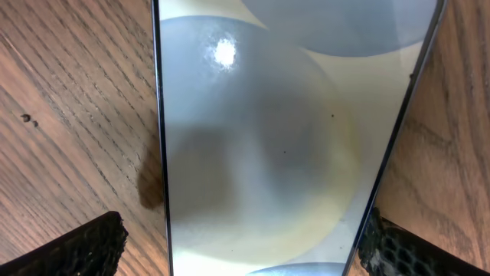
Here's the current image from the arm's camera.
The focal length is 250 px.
Aligning with the phone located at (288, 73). Lateral correction? Vertical correction?
[A] right by 1 cm, down by 6 cm [B] right by 1 cm, up by 6 cm
Answer: B
Tell me the along-axis distance from the gripper's tips to the phone. In cm, please. A rough figure will do.
Answer: 1 cm
